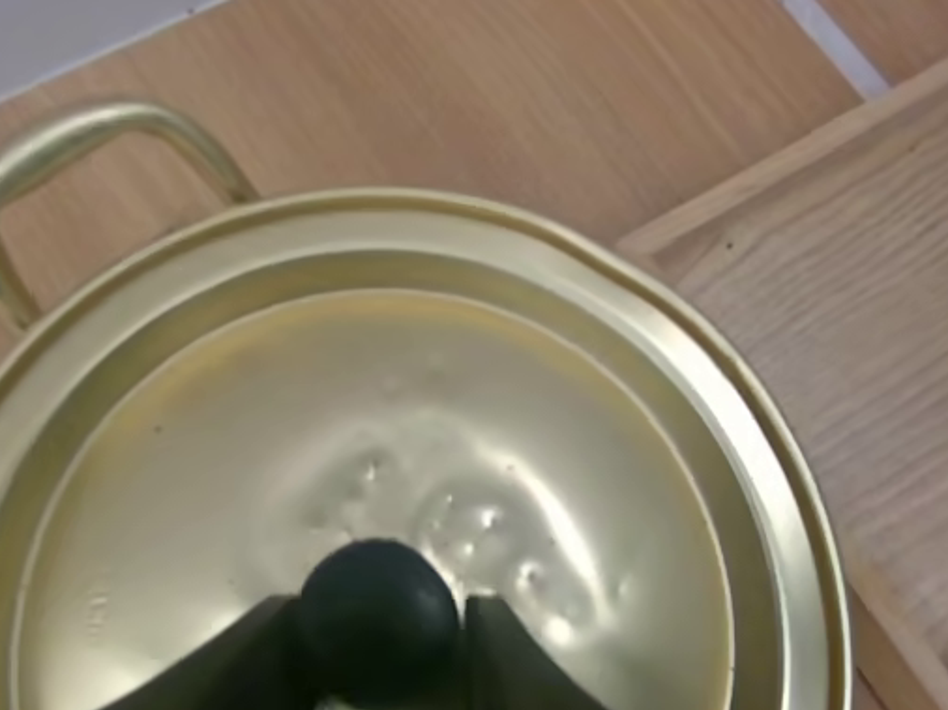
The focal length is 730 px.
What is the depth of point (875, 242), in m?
0.23
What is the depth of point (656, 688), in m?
0.13
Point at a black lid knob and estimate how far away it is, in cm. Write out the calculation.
Pixel: (379, 624)
Endpoints: (308, 655), (450, 592)
Size in pixels = √((450 − 308)² + (655 − 592)²) = 155 px
Real size ≈ 2.5 cm
Distance from the camera = focal length × real size ÷ size in pixels = 730 × 2.5 ÷ 155 = 11.8 cm
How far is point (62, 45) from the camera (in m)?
0.23
